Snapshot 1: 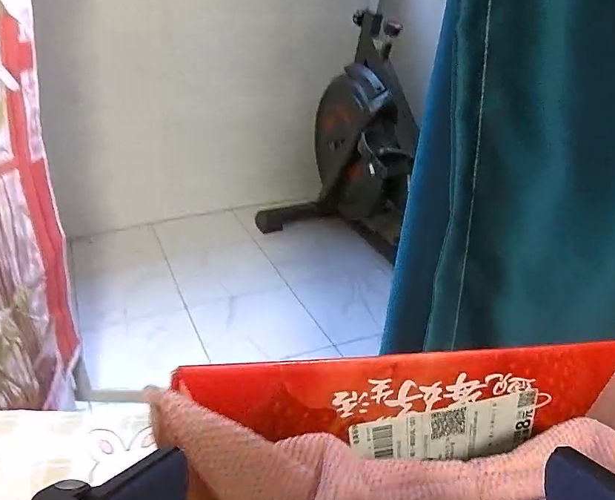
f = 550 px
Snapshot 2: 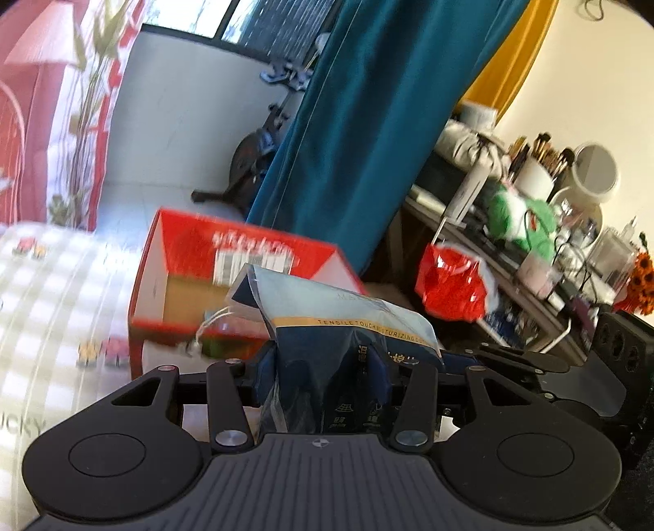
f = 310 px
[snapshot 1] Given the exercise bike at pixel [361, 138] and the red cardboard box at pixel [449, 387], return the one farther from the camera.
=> The exercise bike.
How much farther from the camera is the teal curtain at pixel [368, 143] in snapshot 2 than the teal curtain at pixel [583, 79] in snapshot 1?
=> 0.17 m.
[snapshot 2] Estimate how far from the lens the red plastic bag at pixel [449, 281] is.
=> 0.53 m.
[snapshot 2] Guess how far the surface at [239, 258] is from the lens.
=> 0.47 m.
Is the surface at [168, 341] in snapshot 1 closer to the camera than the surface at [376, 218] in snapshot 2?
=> No.
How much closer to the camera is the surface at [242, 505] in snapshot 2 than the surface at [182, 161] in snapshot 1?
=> 1.86 m.
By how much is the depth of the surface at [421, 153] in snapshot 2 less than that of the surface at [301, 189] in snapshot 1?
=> 1.56 m.
